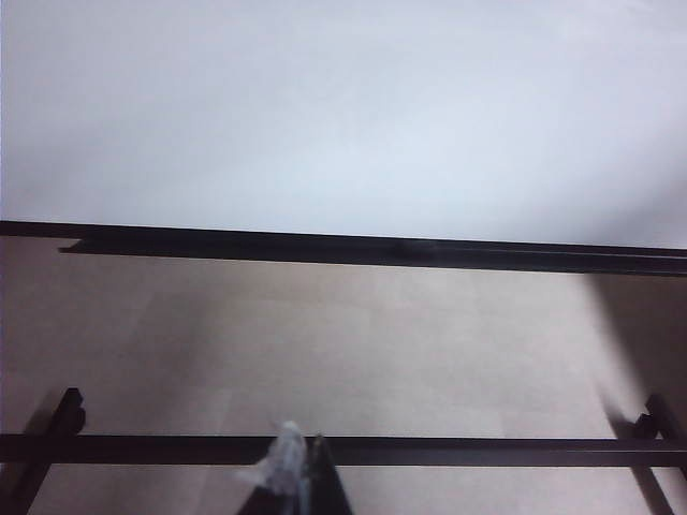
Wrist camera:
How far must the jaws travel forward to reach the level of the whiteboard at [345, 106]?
32.9 centimetres
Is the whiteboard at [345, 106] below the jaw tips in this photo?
no
